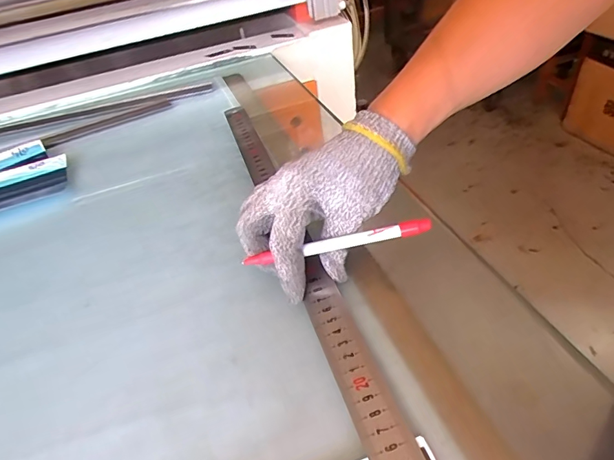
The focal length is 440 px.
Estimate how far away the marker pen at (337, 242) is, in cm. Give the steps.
Edges: (242, 262), (431, 224)
Real span across the line of sight ~ 14.0 cm
Span in the image = sqrt((431 - 242)**2 + (262 - 224)**2) = 193 px
Distance = focal length * real span / span in the image = 440 * 14.0 / 193 = 31.9 cm
